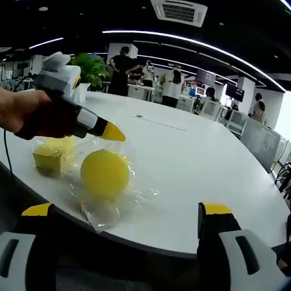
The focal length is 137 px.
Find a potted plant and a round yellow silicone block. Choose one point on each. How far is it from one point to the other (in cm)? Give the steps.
Potted plant: pixel (88, 67), depth ≈ 70.4 cm
Round yellow silicone block: pixel (105, 175), depth ≈ 21.5 cm
Difference in the image plane ≈ 55.9 cm
Depth difference = 70.4 - 21.5 = 48.9 cm
Distance = sqrt(difference in the image plane^2 + depth difference^2) = sqrt(55.9^2 + 48.9^2) = 74.3 cm
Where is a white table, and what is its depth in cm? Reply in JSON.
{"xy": [197, 167], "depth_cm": 35.2}
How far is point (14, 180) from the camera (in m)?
0.22
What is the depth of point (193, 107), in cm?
308.6
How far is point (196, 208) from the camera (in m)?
0.22
